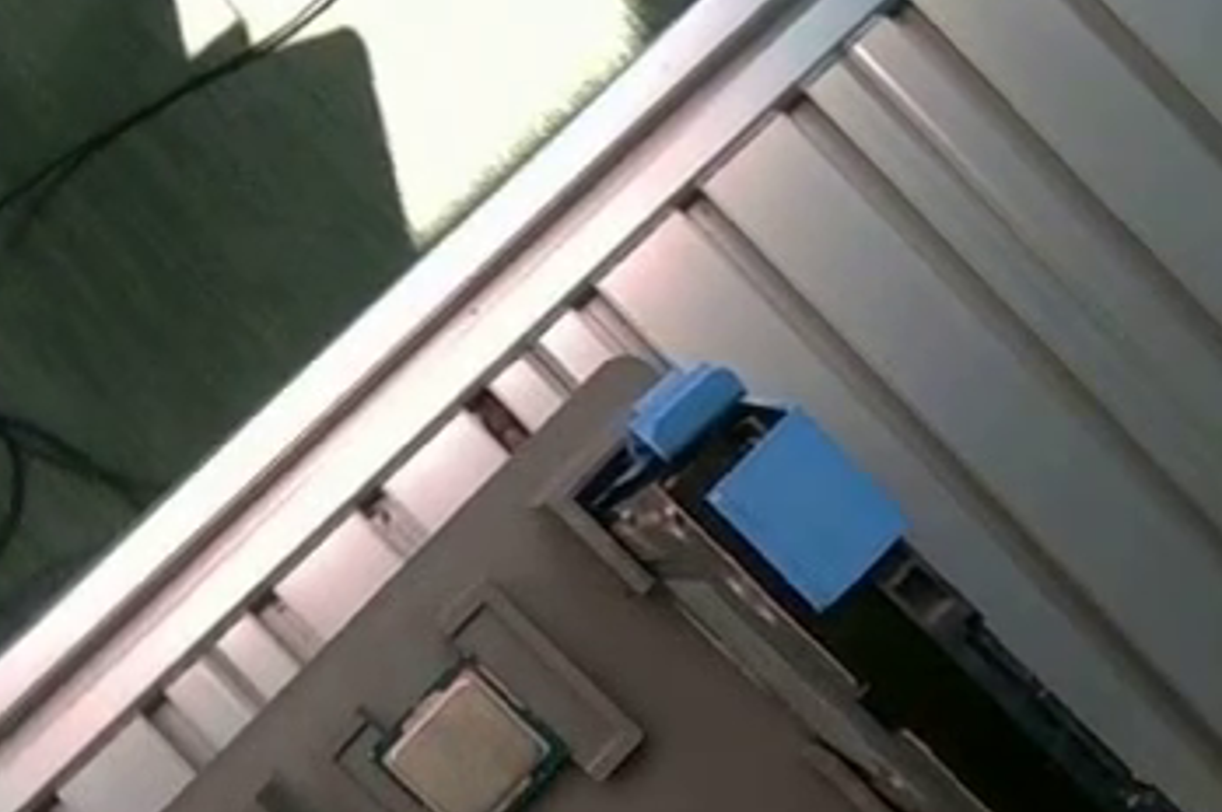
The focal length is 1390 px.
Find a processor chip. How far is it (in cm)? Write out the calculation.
Position in the image: (467, 750)
Opposite edges: (418, 708), (517, 801)
Size in pixels = √((517 - 418)² + (801 - 708)²) = 136 px
True size ≈ 3.5 cm
Depth = focal length × true size / size in pixels = 1390 × 3.5 / 136 = 35.8 cm
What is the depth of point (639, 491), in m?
0.250
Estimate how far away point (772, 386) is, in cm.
37.9
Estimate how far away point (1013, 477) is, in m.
0.379
